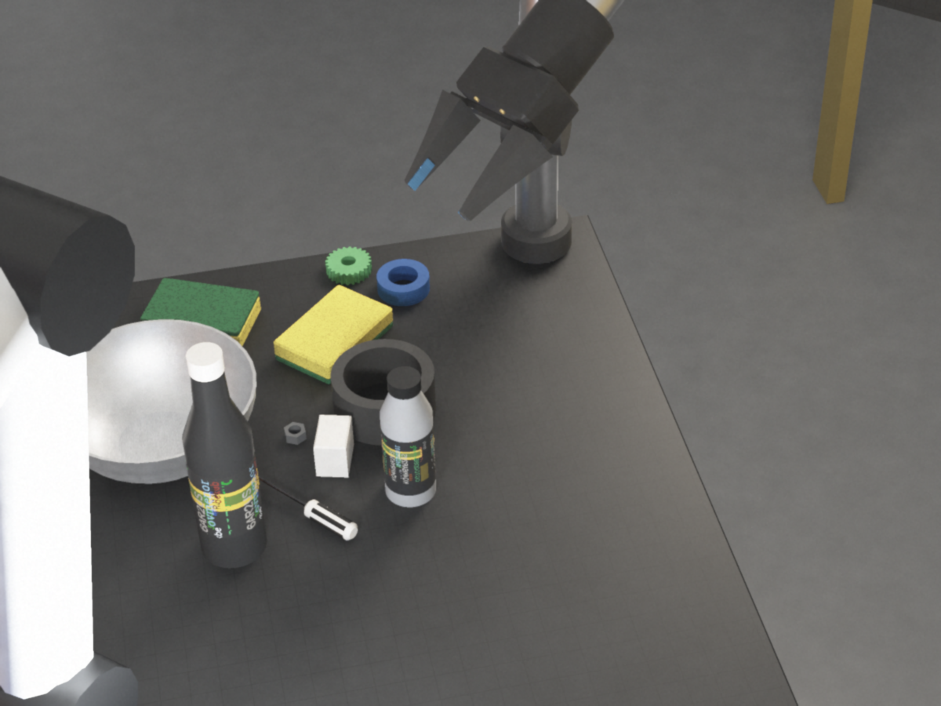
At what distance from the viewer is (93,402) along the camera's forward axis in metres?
1.787

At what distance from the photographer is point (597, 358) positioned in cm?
185.5

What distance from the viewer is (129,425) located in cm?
179.1

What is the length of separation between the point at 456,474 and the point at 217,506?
0.815ft

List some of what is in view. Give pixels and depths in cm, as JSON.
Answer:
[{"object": "screwdriver", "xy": [323, 515], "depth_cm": 167.7}]

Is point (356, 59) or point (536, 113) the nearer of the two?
point (536, 113)

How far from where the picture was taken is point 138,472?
1.667 meters

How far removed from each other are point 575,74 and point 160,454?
0.567 meters

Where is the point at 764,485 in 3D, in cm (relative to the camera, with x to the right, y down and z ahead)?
(48.0, 21.7, 300.4)

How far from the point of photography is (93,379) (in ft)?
5.879

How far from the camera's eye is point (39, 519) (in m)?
1.228

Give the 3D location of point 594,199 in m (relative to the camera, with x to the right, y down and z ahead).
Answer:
(0.243, -0.299, 3.593)

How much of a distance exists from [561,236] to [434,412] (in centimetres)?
27.5

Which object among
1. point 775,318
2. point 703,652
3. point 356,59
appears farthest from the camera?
point 356,59

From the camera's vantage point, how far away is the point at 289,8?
13.621 ft

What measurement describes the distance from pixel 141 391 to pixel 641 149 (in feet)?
6.778

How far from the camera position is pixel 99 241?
1.144m

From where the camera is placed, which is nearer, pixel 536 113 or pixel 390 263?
pixel 536 113
